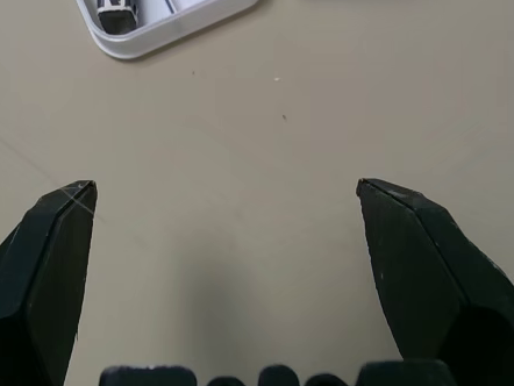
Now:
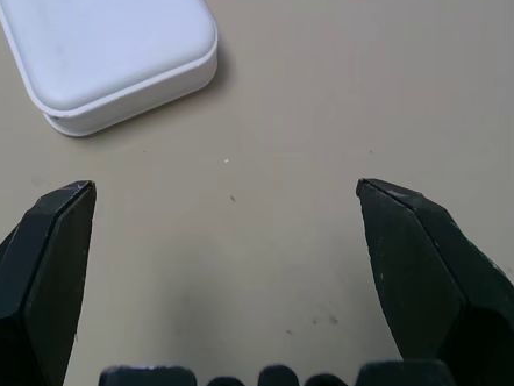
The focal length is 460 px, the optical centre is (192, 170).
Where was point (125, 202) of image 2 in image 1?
[175, 125]
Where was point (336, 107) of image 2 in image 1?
[395, 21]
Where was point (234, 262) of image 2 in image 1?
[287, 181]
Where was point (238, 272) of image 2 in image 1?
[292, 191]
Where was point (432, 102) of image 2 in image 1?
[503, 10]
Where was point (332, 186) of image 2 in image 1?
[390, 103]
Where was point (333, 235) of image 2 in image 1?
[391, 153]
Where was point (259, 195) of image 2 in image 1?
[313, 114]
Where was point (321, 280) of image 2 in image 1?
hidden
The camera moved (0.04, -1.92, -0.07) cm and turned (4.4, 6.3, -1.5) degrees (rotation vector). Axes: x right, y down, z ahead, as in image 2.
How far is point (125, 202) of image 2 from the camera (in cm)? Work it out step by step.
Same point in image 1: (175, 125)
Lens distortion: small
With the camera's turn undone = (175, 125) rotated by (-4.4, -6.3, 1.5) degrees = (125, 159)
Disparity in y = 159 − 202 = -43 px
Pixels from centre = 159 − 170 = -11 px
Depth = (focal length × move down − pixels from centre × move ahead) / disparity = (460 × (-1.92) − (-11) × (-0.07)) / (-43) = (-883.2 − 0.77) / (-43) = -883.97 / (-43) = 20.6 cm
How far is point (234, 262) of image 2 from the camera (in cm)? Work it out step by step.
Same point in image 1: (287, 181)
Lens distortion: small
With the camera's turn undone = (287, 181) rotated by (-4.4, -6.3, 1.5) degrees = (235, 218)
Disparity in y = 218 − 262 = -44 px
Pixels from centre = 218 − 170 = 48 px
Depth = (focal length × move down − pixels from centre × move ahead) / disparity = (460 × (-1.92) − 48 × (-0.07)) / (-44) = (-883.2 − (-3.36)) / (-44) = -879.84 / (-44) = 20.0 cm
